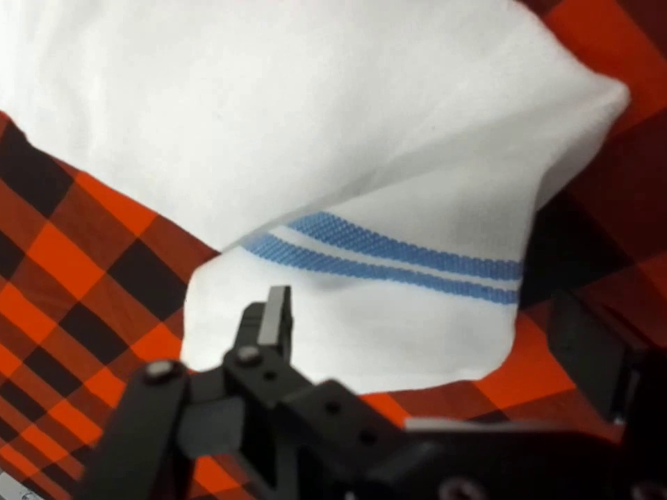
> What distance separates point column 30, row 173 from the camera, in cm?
Depth: 24.6 centimeters.
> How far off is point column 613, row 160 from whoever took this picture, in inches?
5.8 inches from the camera.
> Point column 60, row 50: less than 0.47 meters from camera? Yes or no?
Yes
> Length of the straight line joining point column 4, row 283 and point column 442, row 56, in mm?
Approximately 298 millimeters.
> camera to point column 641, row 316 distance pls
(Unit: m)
That's 0.171 meters.
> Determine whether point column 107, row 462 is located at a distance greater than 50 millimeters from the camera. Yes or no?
Yes
